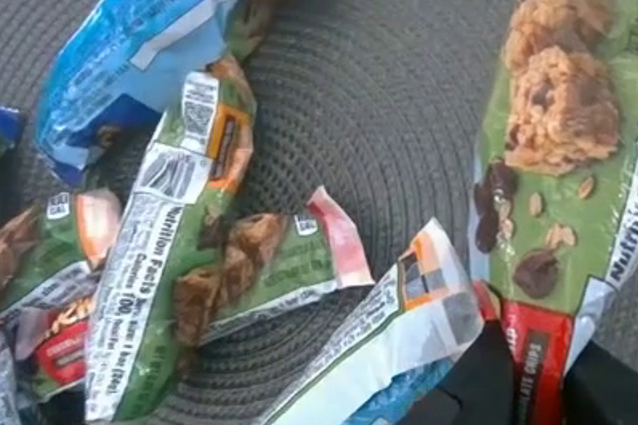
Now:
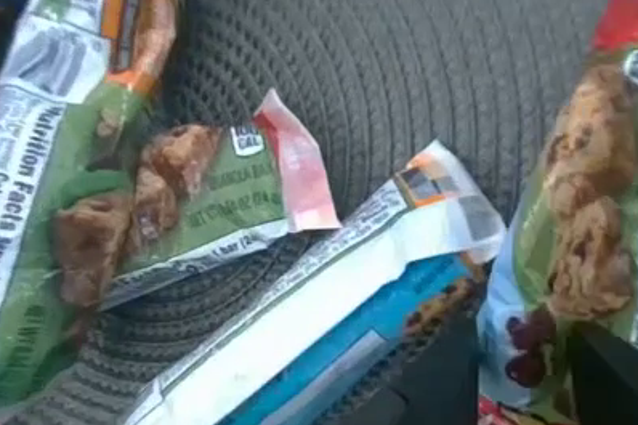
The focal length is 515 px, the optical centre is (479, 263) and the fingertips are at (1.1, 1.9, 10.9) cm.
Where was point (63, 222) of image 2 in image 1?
[180, 286]
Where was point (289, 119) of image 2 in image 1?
[333, 207]
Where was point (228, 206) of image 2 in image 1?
[293, 271]
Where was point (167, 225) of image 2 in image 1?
[247, 285]
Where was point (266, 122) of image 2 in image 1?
[317, 209]
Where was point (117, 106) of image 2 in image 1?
[216, 203]
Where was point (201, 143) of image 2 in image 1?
[272, 227]
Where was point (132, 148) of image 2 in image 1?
[222, 231]
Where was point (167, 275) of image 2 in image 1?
[243, 321]
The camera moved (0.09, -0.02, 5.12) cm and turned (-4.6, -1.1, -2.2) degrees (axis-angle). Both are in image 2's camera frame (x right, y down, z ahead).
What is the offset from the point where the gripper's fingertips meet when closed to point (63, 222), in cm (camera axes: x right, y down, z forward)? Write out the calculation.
In image 1: (180, 286)
Lens distortion: small
Without the rotation = (180, 286) rotated by (4.6, 1.1, 2.2) degrees = (193, 233)
Parallax in x = 193 − 63 = 130 px
Pixels from centre = 193 − 479 = -286 px
Depth = (focal length × move right − pixels from centre × move ahead) / parallax = (515 × 0.09 − (-286) × 5.12) / 130 = (46.35 − (-1464.32)) / 130 = 1510.67 / 130 = 11.6 cm
Right of the camera ≈ -9.5 cm
Down from the camera ≈ -1.0 cm
Offset = (right, down, depth) − fingertips = (-9.5, -1.0, 11.6) − (1.1, 1.9, 10.9) = (-10.6, -2.9, 0.7) cm
Between the fingers? no
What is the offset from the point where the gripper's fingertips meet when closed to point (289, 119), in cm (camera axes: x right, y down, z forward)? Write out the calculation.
In image 1: (333, 207)
Lens distortion: small
Without the rotation = (333, 207) rotated by (4.6, 1.1, 2.2) degrees = (345, 160)
Parallax in x = 345 − 289 = 56 px
Pixels from centre = 345 − 479 = -134 px
Depth = (focal length × move right − pixels from centre × move ahead) / parallax = (515 × 0.09 − (-134) × 5.12) / 56 = (46.35 − (-686.08)) / 56 = 732.43 / 56 = 13.1 cm
Right of the camera = (x − centre x) × depth / focal length = (289 − 479) × 13.1 / 515 = -4.8 cm
Down from the camera = (y − centre y) × depth / focal length = (119 − 263) × 13.1 / 515 = -3.7 cm
Offset = (right, down, depth) − fingertips = (-4.8, -3.7, 13.1) − (1.1, 1.9, 10.9) = (-5.9, -5.6, 2.2) cm
Between the fingers? no
